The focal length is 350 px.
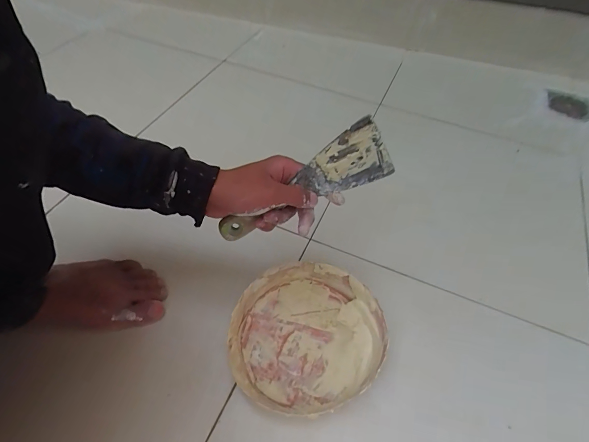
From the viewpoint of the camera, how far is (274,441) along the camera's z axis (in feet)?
1.232

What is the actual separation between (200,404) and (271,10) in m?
0.960

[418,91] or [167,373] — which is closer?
[167,373]

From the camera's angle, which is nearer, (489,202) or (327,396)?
(327,396)

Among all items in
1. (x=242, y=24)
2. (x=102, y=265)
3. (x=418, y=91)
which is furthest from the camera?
(x=418, y=91)

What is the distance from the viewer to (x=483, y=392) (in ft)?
1.347

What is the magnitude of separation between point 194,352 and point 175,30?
3.206ft

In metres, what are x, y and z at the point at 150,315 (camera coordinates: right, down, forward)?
(-0.185, 0.122, 0.445)

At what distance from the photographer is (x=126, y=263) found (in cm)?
47.9

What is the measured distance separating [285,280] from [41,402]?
0.297 meters

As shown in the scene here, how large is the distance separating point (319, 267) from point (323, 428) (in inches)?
7.32

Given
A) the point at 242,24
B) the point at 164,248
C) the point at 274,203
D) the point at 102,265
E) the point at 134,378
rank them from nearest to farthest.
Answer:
the point at 274,203
the point at 134,378
the point at 102,265
the point at 164,248
the point at 242,24

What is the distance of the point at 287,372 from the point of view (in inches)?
16.37

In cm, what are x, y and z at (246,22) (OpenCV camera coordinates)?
(-14.0, -57.4, 100.1)

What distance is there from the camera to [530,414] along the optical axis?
0.394 m

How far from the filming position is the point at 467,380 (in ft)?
1.378

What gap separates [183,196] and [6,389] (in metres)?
0.272

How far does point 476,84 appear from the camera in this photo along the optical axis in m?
0.993

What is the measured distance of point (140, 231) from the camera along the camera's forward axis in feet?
1.680

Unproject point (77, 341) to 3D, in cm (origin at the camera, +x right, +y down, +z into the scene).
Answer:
(-25.0, 13.9, 39.8)

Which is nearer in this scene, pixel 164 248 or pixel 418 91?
pixel 164 248

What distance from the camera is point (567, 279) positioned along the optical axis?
50.1cm

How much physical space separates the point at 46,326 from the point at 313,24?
936 mm
